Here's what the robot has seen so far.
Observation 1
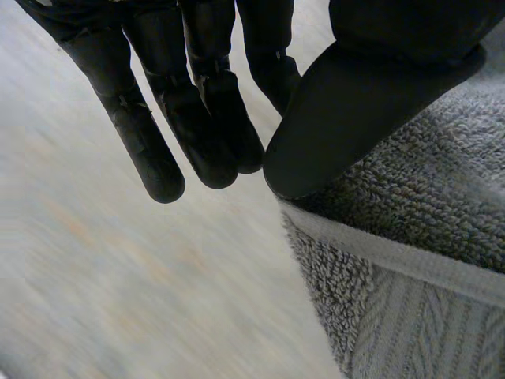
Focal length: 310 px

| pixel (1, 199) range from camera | 0.53 metres. |
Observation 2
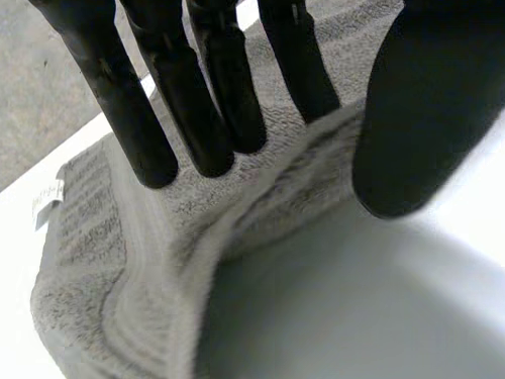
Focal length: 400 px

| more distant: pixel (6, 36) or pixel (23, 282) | Pixel (6, 36). |
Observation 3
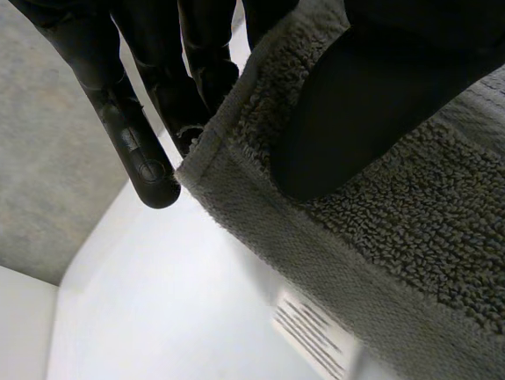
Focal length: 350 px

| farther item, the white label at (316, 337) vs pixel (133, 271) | Pixel (133, 271). |
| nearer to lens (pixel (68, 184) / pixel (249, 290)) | Pixel (249, 290). |
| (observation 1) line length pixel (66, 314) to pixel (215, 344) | 0.25 metres. |
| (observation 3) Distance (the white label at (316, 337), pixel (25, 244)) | 0.55 metres. |
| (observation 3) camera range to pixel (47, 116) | 0.50 metres. |
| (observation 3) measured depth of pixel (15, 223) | 0.52 metres. |
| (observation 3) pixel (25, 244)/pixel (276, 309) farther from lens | Pixel (25, 244). |
